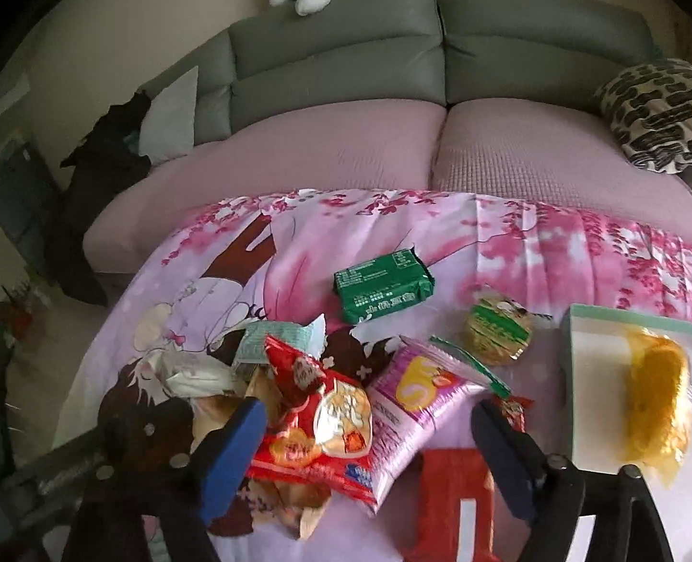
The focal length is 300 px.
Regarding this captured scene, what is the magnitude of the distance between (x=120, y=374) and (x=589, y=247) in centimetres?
52.6

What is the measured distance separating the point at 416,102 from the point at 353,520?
2.941ft

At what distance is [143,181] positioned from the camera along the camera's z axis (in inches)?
34.92

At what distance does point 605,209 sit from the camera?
10.38 inches

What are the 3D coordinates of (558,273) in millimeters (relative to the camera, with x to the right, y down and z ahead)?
(187, -13, 213)

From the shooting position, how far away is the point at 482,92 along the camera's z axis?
65.2 centimetres

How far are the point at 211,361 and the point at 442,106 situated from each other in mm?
891

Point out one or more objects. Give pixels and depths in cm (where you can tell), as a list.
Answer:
- green-rimmed tray (574, 392)
- red bag (322, 426): 12.4 cm
- orange packet (657, 403)

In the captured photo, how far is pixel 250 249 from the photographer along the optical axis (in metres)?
0.330

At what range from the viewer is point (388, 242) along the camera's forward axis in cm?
28.6

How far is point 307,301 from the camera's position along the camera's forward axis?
0.260 metres

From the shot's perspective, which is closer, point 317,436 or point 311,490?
point 317,436

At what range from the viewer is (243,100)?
3.055ft

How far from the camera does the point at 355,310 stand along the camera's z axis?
0.224 m

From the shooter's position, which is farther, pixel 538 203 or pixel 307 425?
pixel 538 203

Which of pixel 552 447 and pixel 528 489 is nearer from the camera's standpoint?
pixel 528 489

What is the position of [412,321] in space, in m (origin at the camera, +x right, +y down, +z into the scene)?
(0.052, 0.031, 0.223)

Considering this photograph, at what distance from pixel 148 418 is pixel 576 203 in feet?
1.502
